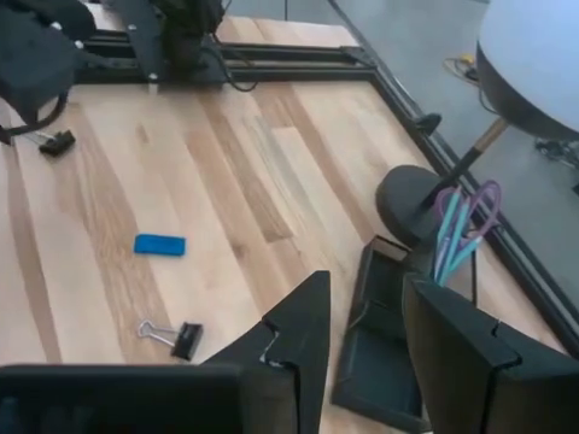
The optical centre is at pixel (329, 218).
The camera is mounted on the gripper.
Question: Tell me the coordinates of the black clip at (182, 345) in the camera's frame of reference, where the axes are x right, y down, z forward, in cm.
Answer: [-14.0, 11.8, 36.8]

